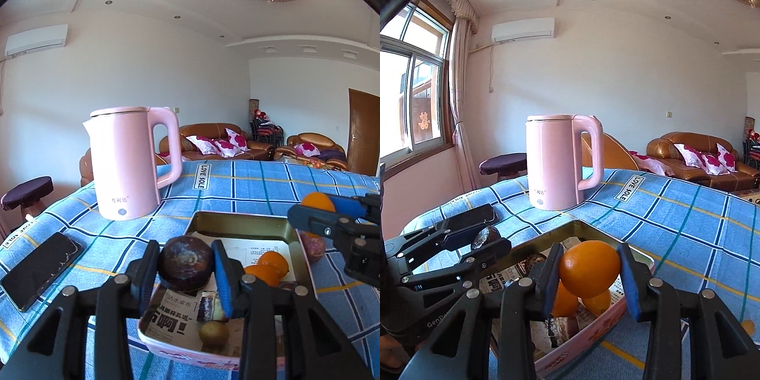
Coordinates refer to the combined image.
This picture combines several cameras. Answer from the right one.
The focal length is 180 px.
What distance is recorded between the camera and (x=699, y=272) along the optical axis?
0.628ft

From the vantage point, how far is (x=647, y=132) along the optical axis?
2329 mm

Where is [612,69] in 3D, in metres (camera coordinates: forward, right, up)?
(1.967, 0.526, 1.624)

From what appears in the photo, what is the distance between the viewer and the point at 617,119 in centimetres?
223.3

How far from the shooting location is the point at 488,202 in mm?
425

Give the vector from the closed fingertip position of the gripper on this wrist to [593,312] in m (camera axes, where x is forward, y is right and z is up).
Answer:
(0.037, 0.008, -0.089)

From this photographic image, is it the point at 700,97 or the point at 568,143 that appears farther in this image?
the point at 700,97

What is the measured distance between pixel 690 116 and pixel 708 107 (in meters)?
0.525

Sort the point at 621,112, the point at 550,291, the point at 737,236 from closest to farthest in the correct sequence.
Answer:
the point at 550,291 < the point at 737,236 < the point at 621,112

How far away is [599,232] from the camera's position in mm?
254

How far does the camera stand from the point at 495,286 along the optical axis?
20.6 cm

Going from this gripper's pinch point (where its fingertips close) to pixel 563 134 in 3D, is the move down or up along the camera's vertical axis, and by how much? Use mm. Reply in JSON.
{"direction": "up", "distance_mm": 160}

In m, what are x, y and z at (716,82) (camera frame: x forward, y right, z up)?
(2.041, 2.634, 2.111)

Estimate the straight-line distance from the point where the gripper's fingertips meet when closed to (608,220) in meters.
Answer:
0.234

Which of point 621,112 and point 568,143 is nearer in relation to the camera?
point 568,143

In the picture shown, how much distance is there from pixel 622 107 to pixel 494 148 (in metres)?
1.789

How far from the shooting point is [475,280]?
0.351 feet

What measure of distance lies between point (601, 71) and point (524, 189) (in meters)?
2.208

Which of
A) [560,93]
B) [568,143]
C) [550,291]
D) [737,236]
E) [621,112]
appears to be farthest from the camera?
[621,112]

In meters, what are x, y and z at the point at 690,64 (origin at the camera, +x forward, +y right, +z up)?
(1.931, 1.905, 2.172)

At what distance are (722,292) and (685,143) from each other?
2.593 m

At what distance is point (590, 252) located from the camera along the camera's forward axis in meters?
0.100

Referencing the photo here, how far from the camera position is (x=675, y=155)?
6.587 feet

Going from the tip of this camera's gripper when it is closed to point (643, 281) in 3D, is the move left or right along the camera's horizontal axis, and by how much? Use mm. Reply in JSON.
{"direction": "right", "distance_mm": 20}

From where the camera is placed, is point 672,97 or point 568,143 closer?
point 568,143

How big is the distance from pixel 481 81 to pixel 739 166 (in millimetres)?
4186

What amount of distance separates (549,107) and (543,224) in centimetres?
207.9
